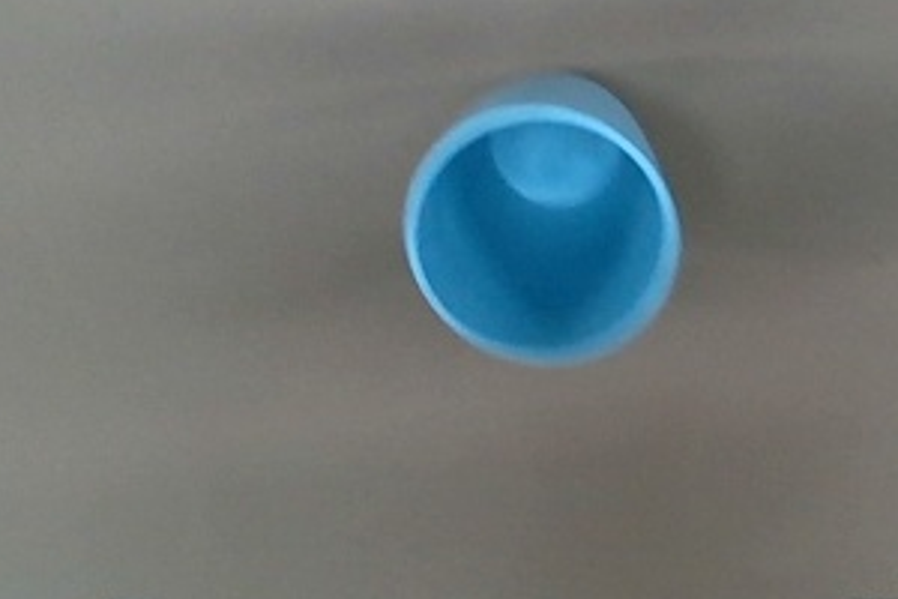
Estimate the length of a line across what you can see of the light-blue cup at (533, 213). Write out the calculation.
Real span ≈ 8.6 cm
Opposite edges: (478, 103), (604, 355)
Apparent span = √((604 - 478)² + (355 - 103)²) = 282 px
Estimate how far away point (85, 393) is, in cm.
47.6
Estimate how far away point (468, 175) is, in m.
0.415
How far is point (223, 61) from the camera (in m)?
0.428
